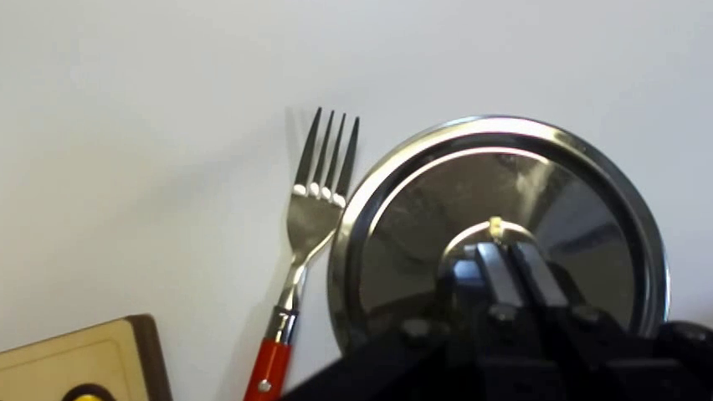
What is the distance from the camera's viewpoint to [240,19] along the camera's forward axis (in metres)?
0.320

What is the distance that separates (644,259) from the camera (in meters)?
0.187

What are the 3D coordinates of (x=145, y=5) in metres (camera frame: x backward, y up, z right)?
(-0.323, 0.099, -0.107)

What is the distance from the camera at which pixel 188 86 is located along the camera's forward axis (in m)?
0.314

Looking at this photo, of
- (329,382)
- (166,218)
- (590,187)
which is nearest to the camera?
(329,382)

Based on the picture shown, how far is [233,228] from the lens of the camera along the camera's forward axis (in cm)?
29.9

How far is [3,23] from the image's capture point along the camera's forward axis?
32.4 centimetres

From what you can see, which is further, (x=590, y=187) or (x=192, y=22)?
(x=192, y=22)

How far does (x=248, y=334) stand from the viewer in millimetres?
289

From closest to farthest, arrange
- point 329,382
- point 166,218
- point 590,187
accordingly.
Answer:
point 329,382 < point 590,187 < point 166,218

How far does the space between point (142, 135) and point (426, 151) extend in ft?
0.573

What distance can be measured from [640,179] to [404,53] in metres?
0.133

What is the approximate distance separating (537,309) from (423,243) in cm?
6.1

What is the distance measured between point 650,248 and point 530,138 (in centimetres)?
5.1

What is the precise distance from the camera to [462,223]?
19.0cm

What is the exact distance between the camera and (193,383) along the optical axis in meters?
0.286

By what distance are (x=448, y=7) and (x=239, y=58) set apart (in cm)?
11.0

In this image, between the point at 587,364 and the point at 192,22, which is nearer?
the point at 587,364

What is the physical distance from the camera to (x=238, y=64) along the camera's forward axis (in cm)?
31.5

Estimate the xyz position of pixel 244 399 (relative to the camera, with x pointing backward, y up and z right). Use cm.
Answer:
(-28.0, -9.1, -5.1)

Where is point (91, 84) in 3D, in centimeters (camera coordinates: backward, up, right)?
(-31.6, 5.7, -13.1)

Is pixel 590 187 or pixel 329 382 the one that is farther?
pixel 590 187

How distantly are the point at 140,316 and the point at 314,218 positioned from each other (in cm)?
9.0
